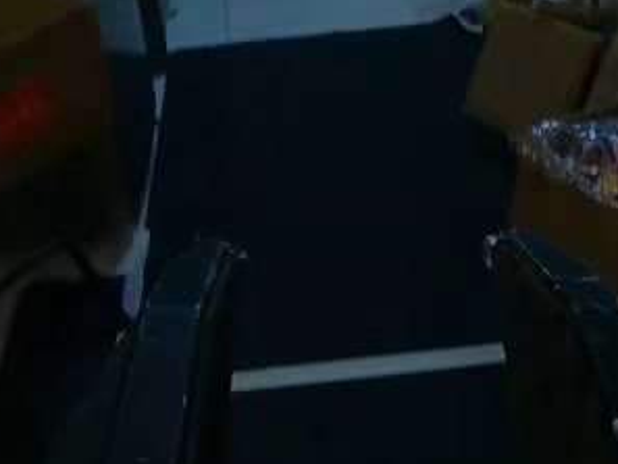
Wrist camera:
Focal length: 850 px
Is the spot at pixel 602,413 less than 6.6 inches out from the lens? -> Yes
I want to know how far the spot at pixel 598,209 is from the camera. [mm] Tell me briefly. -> The depth of the spot at pixel 598,209 is 992 millimeters.
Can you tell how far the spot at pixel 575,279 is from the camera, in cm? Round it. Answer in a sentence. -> The estimated depth of the spot at pixel 575,279 from the camera is 9 centimeters.
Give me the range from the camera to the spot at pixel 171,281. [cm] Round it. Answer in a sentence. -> The camera is separated from the spot at pixel 171,281 by 9 centimeters.
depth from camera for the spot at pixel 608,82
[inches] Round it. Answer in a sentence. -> The spot at pixel 608,82 has a depth from the camera of 55 inches.
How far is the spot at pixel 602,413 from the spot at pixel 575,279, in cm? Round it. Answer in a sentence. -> The distance separating the spot at pixel 602,413 and the spot at pixel 575,279 is roughly 2 centimeters.
